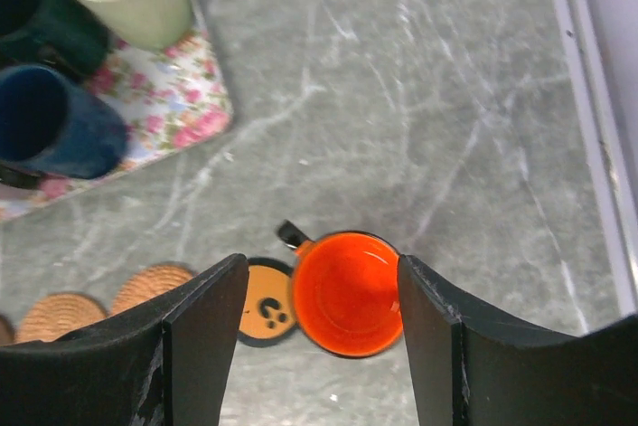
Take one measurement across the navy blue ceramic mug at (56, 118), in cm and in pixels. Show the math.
Real span ≈ 8.3 cm
Endpoints: (25, 169), (77, 86)
Span in the image = √((77 - 25)² + (169 - 86)²) = 98 px
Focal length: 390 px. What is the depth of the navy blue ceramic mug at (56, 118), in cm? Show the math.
Distance from the camera = focal length · real span / span in the image = 390 · 8.3 / 98 = 33.0 cm
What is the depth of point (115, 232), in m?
0.397
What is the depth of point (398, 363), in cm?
35.0
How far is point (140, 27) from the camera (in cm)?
37.1
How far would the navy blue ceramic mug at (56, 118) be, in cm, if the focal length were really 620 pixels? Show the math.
Distance from the camera = focal length · real span / span in the image = 620 · 8.3 / 98 = 52.5 cm
